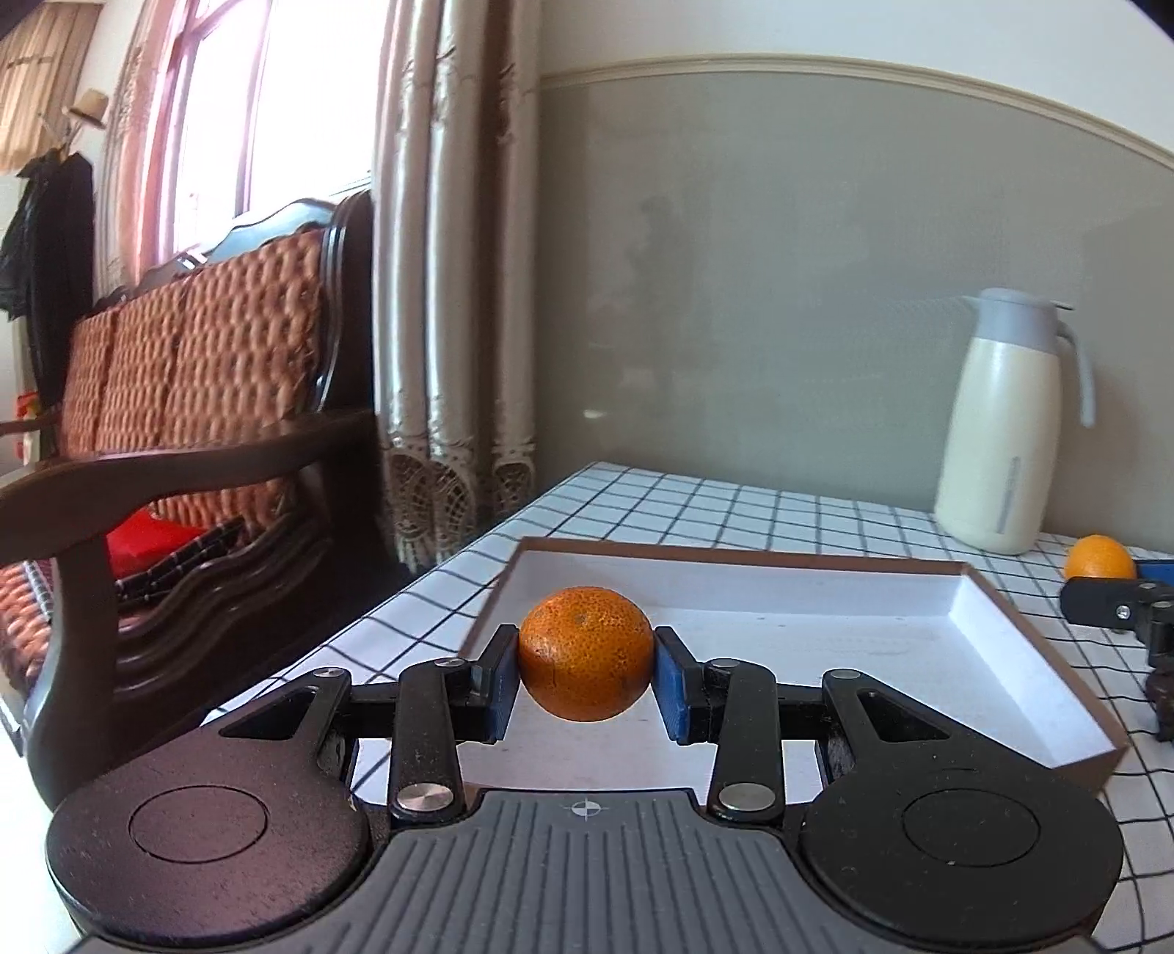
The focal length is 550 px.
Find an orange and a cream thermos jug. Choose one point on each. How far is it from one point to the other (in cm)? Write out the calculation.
Orange: at (585, 643), depth ≈ 13.2 cm
Cream thermos jug: at (1004, 422), depth ≈ 42.7 cm
Offset across the image ≈ 43.4 cm
Depth offset = 42.7 - 13.2 = 29.5 cm
Total distance = sqrt(offset across the image^2 + depth offset^2) = sqrt(43.4^2 + 29.5^2) = 52.5 cm
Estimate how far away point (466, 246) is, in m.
0.593
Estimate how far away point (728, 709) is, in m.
0.086
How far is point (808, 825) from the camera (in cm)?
5.4
